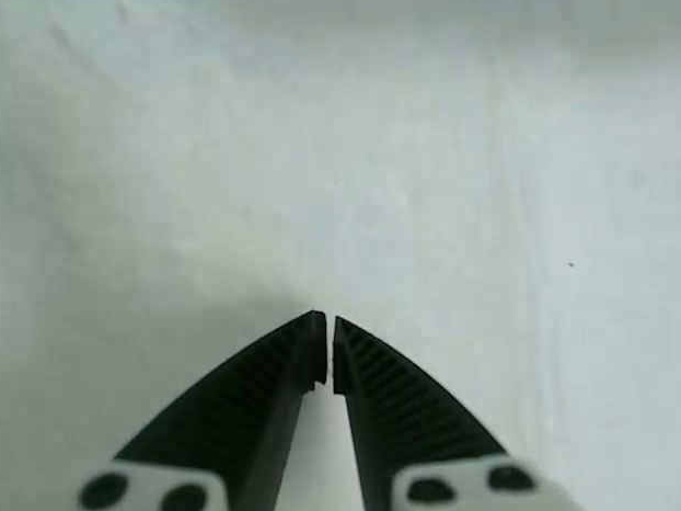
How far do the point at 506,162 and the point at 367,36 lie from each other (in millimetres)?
56

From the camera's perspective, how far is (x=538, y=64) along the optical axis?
14.7 cm

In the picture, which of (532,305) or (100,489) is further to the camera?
(532,305)

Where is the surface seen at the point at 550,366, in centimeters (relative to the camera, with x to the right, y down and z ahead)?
(5.9, 3.1, 13.8)

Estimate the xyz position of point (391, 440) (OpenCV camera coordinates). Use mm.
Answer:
(9, 33, 87)

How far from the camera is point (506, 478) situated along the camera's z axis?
76 millimetres

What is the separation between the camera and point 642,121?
0.15 m

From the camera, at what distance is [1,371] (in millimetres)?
136

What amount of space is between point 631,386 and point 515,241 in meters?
0.05

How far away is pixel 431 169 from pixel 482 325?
4.7cm

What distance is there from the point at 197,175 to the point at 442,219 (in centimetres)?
7.1

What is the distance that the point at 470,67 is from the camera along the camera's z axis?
0.482 ft

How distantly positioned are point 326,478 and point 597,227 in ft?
0.34

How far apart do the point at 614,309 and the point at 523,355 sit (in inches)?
1.17

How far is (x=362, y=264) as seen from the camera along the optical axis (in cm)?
14.0

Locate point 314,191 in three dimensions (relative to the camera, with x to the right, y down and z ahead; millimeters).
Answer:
(-7, -18, 142)

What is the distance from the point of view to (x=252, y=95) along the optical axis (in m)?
0.14

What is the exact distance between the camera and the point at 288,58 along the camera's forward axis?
14.7 centimetres

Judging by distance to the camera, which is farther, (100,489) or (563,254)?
(563,254)

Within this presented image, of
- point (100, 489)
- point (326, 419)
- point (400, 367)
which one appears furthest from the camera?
point (326, 419)

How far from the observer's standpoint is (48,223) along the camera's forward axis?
14.0 centimetres

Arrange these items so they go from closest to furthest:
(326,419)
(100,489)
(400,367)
1. (100,489)
2. (400,367)
3. (326,419)

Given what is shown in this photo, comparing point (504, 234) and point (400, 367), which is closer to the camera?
point (400, 367)
